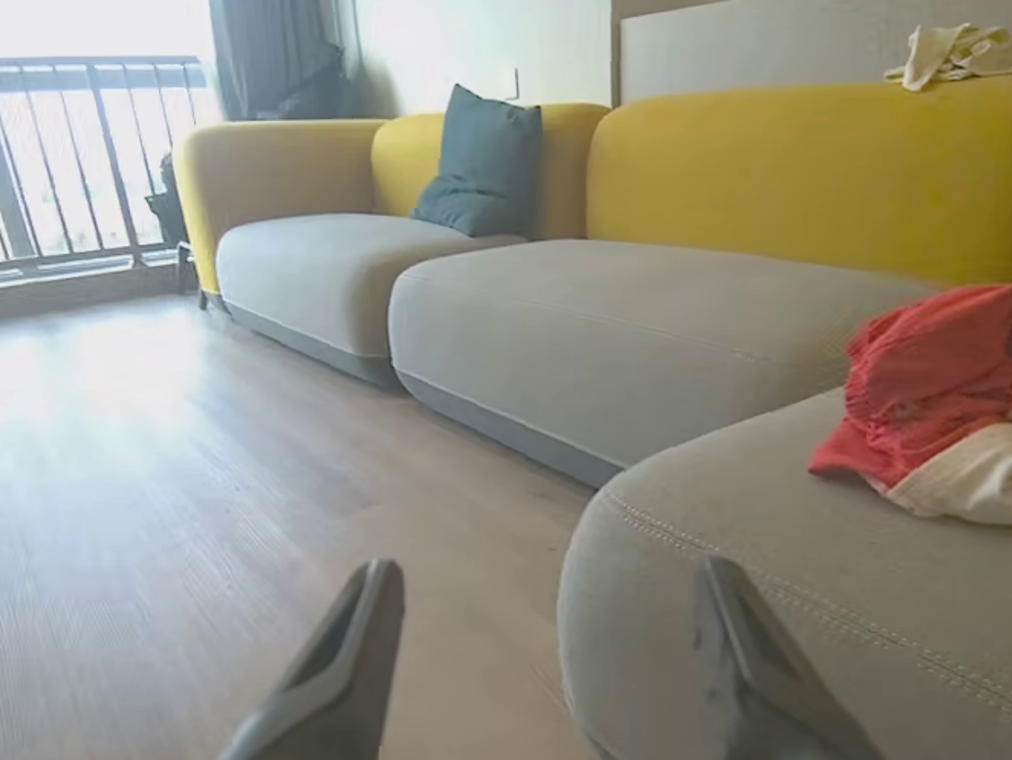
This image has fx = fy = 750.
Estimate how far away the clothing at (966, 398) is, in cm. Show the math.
True span: about 15.7 cm
Edges: (943, 292), (994, 523)
Span in pixels = sqrt((994 - 943)^2 + (523 - 292)^2) = 237 px
Distance from the camera = focal length * true span / span in pixels = 750 * 15.7 / 237 = 49.7 cm
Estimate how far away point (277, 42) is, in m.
3.193
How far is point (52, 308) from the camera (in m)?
3.010
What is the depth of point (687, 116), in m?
1.632
